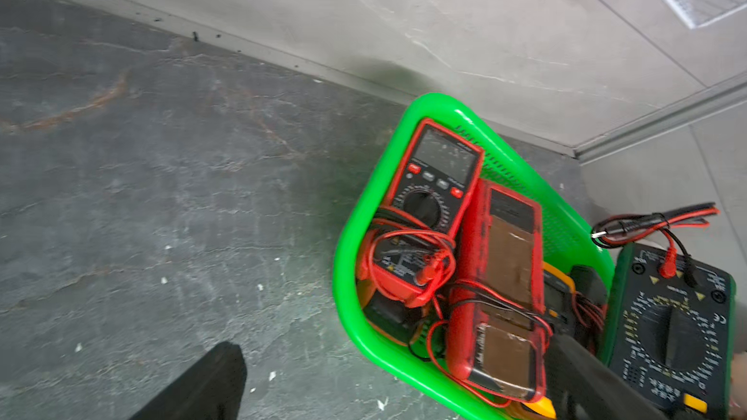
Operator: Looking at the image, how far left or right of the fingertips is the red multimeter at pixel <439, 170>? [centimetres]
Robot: 4 centimeters right
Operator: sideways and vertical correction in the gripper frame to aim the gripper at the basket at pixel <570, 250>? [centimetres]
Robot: 25 centimeters right, 20 centimeters down
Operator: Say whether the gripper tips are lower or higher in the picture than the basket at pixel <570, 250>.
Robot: lower
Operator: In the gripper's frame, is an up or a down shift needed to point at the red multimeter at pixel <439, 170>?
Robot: down
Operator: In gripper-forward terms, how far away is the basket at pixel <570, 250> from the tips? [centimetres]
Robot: around 30 centimeters
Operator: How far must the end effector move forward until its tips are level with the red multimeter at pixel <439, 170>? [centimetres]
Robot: around 22 centimeters
